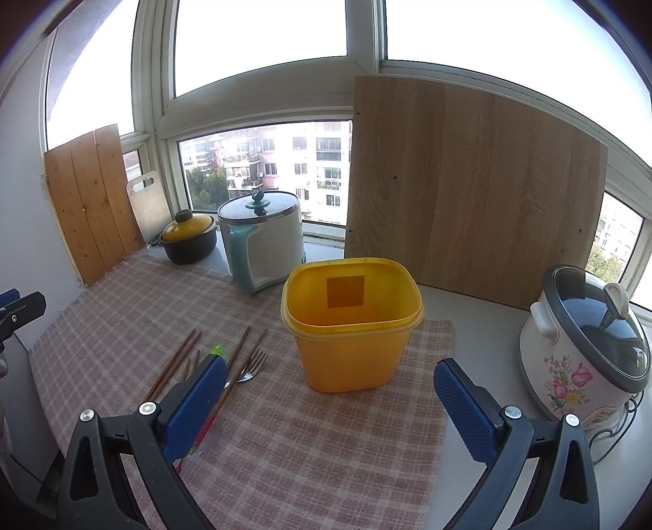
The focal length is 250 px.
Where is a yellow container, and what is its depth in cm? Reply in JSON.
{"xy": [351, 315], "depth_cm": 35.7}
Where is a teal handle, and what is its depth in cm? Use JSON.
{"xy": [241, 269], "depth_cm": 41.3}
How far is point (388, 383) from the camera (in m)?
0.32
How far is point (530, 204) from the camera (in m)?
0.34
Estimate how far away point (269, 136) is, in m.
0.58
